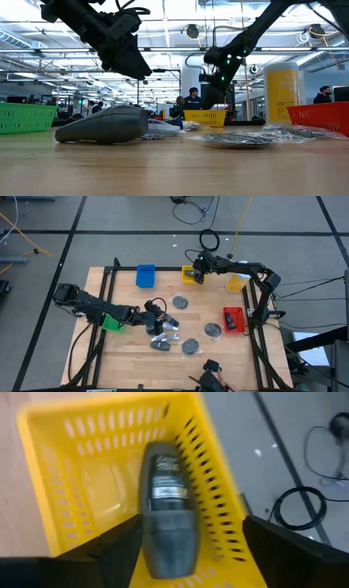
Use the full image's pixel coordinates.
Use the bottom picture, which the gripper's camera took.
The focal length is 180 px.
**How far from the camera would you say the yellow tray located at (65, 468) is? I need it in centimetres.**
11.9 centimetres

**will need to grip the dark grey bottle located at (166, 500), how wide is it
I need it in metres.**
0.039 metres

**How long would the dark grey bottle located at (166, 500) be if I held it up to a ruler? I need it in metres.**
0.100 metres

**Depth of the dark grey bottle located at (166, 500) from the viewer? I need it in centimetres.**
11.9 centimetres

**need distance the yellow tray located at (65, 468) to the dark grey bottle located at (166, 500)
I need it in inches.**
2.8 inches

